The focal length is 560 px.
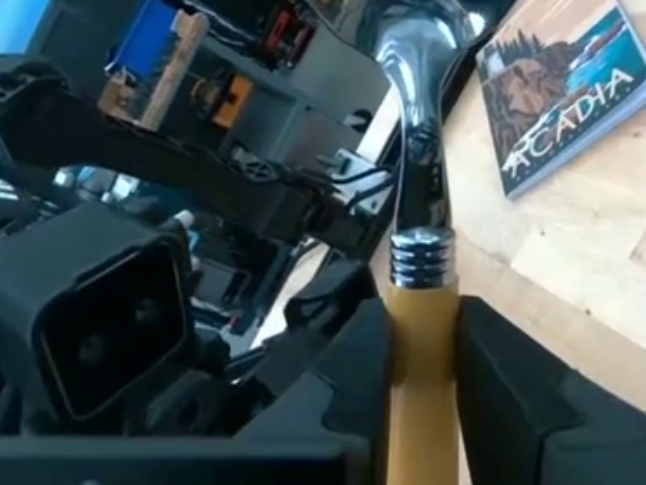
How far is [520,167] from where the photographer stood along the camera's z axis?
1.584ft

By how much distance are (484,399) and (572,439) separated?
2.2 cm

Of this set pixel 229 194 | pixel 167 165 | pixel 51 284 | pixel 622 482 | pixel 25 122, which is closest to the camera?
pixel 622 482

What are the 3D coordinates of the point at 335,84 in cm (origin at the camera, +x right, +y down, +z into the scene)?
(7.7, -94.9, 335.3)

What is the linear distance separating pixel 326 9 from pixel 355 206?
0.573 metres

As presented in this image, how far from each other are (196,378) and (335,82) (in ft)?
10.970

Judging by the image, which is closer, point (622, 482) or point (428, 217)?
point (622, 482)

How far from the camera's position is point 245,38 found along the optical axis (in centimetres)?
416.6

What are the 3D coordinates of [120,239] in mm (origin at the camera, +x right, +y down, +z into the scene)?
(-55, -1, 158)

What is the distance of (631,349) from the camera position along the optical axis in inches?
13.39

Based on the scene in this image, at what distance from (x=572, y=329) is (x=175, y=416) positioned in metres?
0.304

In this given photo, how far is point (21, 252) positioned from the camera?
0.155 metres

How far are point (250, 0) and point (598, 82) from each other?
4.146m

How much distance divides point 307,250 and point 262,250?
222.1 centimetres

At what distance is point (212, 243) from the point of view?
288.8cm

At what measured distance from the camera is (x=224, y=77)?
3.692m

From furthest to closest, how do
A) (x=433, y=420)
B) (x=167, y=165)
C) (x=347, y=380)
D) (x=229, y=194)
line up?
(x=229, y=194) → (x=167, y=165) → (x=433, y=420) → (x=347, y=380)

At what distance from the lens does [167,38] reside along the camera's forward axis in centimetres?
277.2

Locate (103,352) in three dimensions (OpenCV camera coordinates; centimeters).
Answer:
(-6.0, 3.0, 15.8)

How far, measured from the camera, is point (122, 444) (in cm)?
3.7

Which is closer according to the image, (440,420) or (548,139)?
(440,420)

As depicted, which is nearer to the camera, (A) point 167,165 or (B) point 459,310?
(B) point 459,310

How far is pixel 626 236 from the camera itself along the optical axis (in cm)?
37.2
